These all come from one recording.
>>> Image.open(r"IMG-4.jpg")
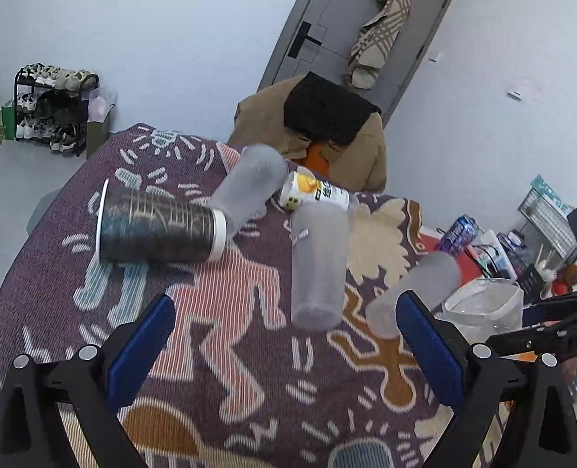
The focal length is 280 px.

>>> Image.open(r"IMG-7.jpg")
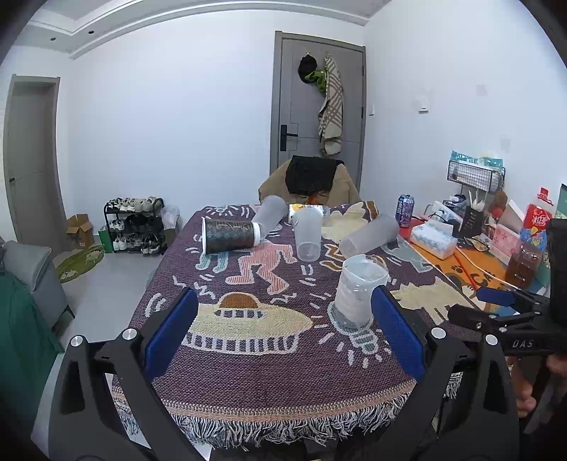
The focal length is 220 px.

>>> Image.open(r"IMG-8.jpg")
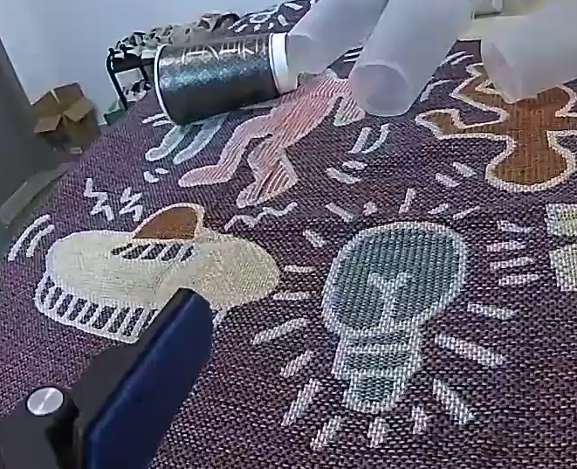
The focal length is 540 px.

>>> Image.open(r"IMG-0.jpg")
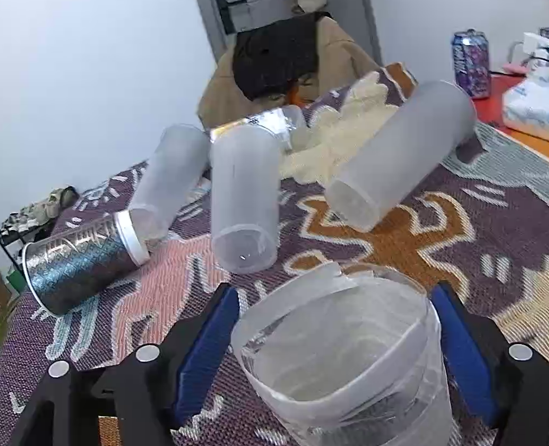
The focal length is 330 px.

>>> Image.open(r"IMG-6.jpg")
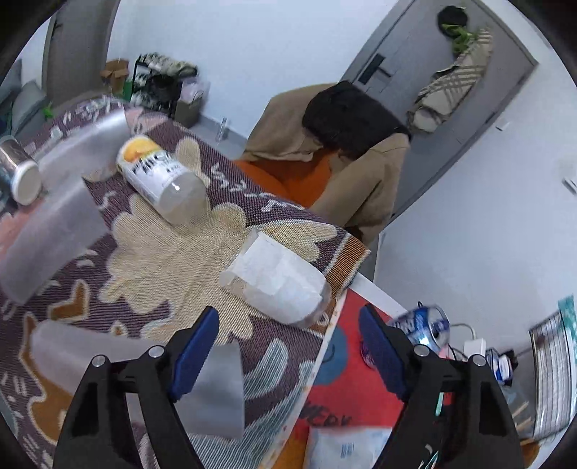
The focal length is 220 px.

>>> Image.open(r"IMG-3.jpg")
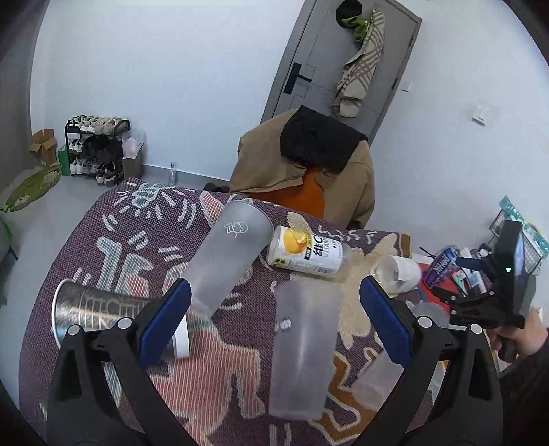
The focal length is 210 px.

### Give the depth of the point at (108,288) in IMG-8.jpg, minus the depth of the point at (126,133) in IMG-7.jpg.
-117.1 centimetres

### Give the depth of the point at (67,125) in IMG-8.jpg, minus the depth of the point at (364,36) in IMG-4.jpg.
142.9 centimetres

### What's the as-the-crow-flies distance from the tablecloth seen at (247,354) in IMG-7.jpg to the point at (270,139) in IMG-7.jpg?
approx. 183.0 centimetres

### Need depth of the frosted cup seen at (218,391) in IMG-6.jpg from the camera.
approx. 11.2 centimetres

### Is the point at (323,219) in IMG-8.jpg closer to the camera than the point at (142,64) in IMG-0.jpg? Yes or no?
yes

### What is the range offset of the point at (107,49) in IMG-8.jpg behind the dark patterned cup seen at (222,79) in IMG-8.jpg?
approx. 194.4 centimetres

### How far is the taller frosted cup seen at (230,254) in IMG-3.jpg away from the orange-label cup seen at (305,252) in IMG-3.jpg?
approx. 11.1 centimetres

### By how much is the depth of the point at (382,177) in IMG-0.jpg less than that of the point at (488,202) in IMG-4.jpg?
67.5 centimetres

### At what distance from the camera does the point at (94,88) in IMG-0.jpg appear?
approx. 148.5 centimetres

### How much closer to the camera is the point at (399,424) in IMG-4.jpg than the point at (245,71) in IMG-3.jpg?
92.0 centimetres

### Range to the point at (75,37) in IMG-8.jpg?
approx. 248.0 centimetres

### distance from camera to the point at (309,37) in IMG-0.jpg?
approx. 85.5 centimetres

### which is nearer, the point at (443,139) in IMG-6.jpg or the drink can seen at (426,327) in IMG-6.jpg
the drink can seen at (426,327) in IMG-6.jpg

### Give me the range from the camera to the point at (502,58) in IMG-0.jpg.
approx. 83.2 centimetres

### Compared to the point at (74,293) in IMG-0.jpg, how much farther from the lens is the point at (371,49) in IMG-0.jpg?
approx. 135.5 centimetres

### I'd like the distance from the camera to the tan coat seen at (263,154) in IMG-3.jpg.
approx. 85.0 centimetres

